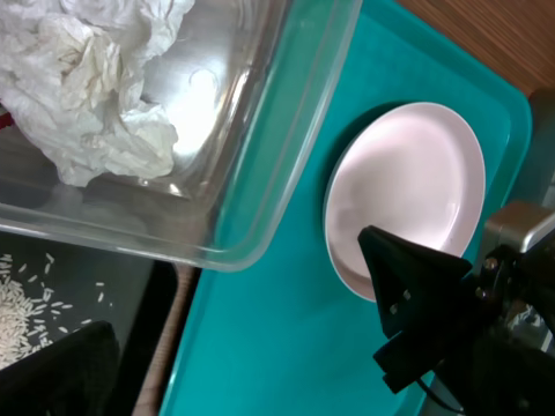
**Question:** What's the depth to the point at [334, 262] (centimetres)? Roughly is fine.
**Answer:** Its depth is about 32 centimetres.

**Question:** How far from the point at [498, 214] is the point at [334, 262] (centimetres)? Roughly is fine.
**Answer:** ~15 centimetres

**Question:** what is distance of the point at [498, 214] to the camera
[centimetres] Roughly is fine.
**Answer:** I'd estimate 20 centimetres.

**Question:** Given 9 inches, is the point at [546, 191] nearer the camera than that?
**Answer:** No.

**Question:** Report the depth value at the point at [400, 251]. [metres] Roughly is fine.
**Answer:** About 0.26 metres from the camera.

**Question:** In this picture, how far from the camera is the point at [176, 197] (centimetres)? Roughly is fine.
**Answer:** 27 centimetres, roughly.

